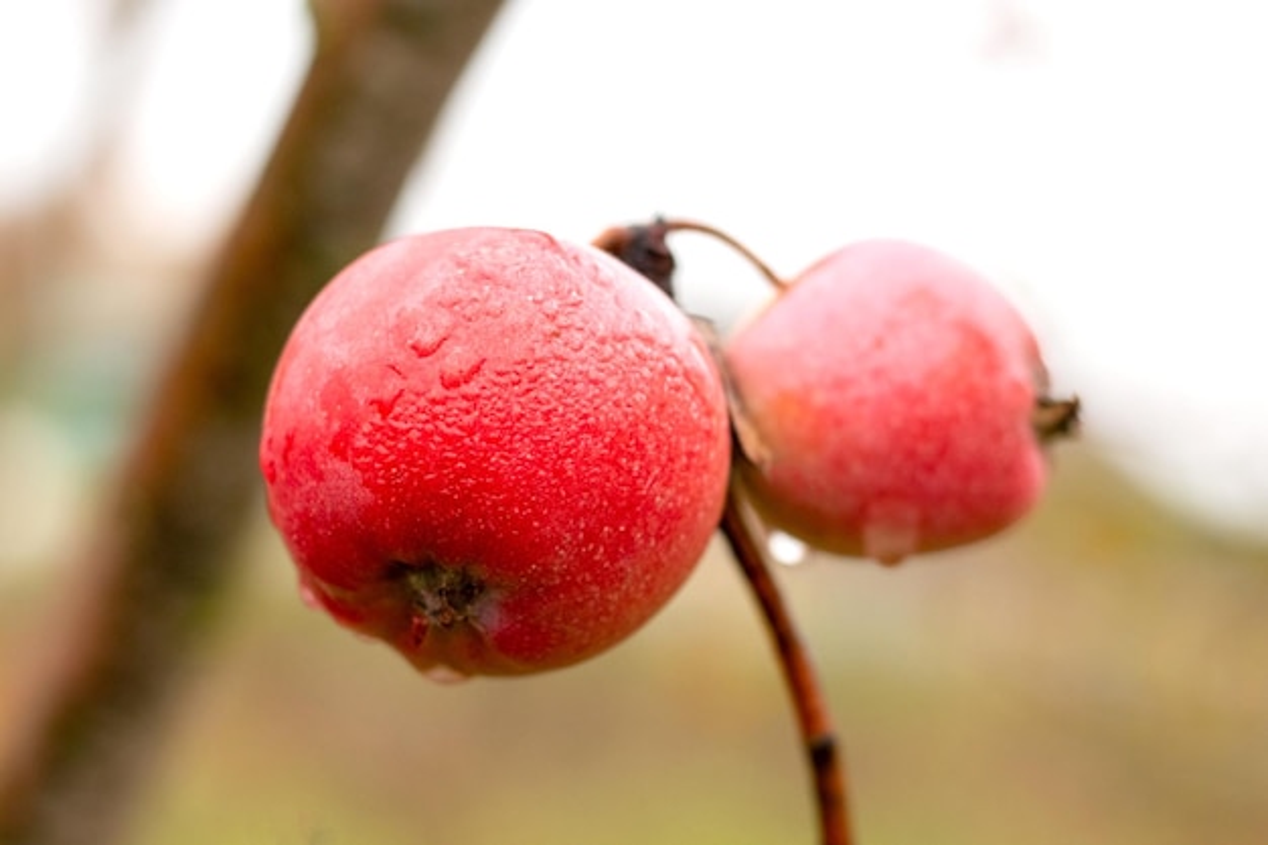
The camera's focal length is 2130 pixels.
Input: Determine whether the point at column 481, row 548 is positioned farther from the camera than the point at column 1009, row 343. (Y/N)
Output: N
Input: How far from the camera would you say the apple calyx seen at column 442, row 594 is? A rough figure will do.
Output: 0.19m
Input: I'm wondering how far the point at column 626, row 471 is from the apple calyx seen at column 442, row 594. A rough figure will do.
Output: 0.02m
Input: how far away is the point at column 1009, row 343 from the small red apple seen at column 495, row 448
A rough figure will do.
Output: 0.07m
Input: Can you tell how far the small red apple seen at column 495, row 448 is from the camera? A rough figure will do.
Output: 0.18m
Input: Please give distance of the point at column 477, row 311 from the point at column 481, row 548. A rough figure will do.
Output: 0.02m
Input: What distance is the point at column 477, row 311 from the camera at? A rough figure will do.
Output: 0.18m
